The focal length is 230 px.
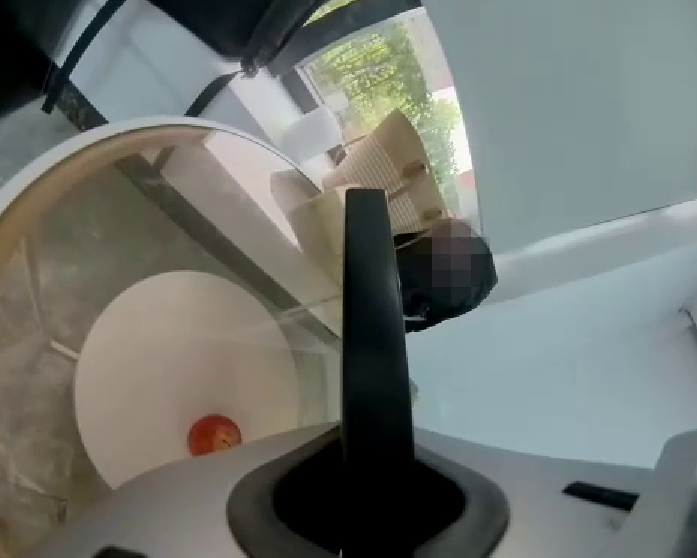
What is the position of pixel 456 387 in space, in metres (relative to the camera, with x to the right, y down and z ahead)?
(0.847, 0.837, 1.535)

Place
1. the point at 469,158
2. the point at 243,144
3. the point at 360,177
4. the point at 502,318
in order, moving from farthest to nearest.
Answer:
the point at 502,318
the point at 469,158
the point at 360,177
the point at 243,144

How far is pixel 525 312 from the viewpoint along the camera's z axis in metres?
0.826

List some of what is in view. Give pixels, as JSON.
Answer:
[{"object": "small red ball", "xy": [213, 437]}]

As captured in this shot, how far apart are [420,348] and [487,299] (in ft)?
1.342

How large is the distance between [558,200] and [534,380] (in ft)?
4.423

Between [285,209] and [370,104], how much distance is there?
805 millimetres

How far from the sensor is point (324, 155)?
0.703 m

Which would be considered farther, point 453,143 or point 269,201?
point 453,143

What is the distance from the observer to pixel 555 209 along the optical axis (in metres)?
0.704

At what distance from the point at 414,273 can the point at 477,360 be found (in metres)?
0.934

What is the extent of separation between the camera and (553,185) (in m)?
0.637

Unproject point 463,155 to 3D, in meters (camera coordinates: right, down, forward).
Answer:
(0.372, -0.419, 0.668)

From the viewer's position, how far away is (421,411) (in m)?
1.558

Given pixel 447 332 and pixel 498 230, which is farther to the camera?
pixel 447 332

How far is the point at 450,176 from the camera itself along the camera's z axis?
85.9 cm

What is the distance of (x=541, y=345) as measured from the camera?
1063 mm

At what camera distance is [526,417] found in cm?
116.2
